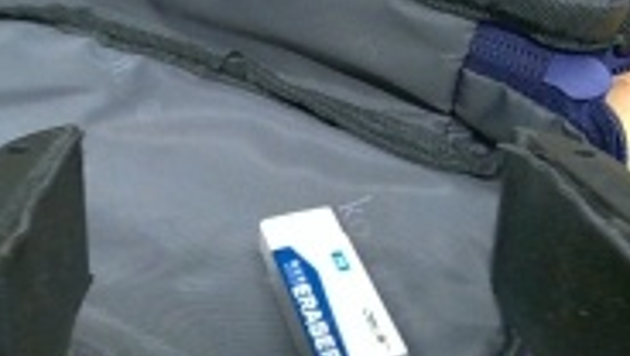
**Based on this photo, what's the distance between the white eraser seen at column 333, row 302 and the surface at column 573, row 220? Reply in plain English.**
8.4 centimeters or so.

**What depth would a depth sensor at the camera report for the white eraser seen at column 333, row 302? Reply in plain English.**
It's roughly 16.5 centimeters from the lens.

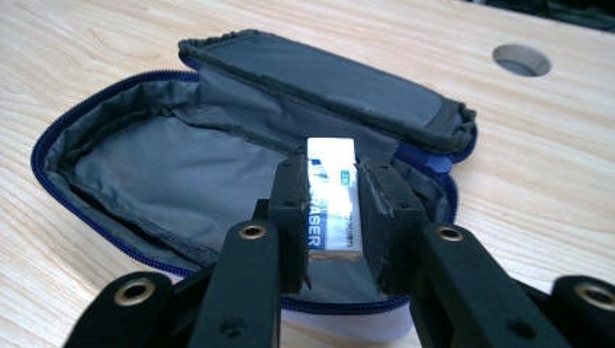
**Based on this photo, what's the distance between the surface at column 418, row 255 and the eraser seen at column 332, row 196? Reply in plain English.**
3.7 centimeters or so.

**What depth would a depth sensor at the camera report for the surface at column 151, row 242? Reply in plain English.**
It's roughly 16.0 centimeters from the lens.

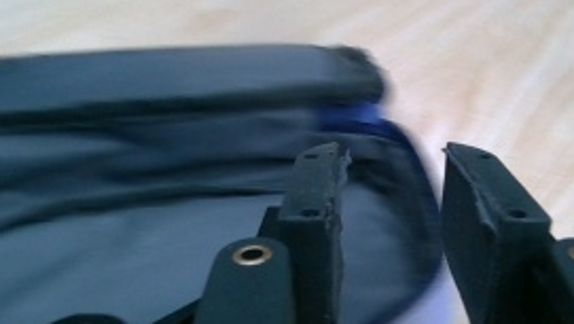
**Based on this photo, what's the distance between the surface at column 100, row 204 and the surface at column 541, row 39? Reply in plain English.**
28.7 centimeters or so.

**What depth would a depth sensor at the camera report for the surface at column 541, row 39? Reply in plain English.**
It's roughly 29.4 centimeters from the lens.

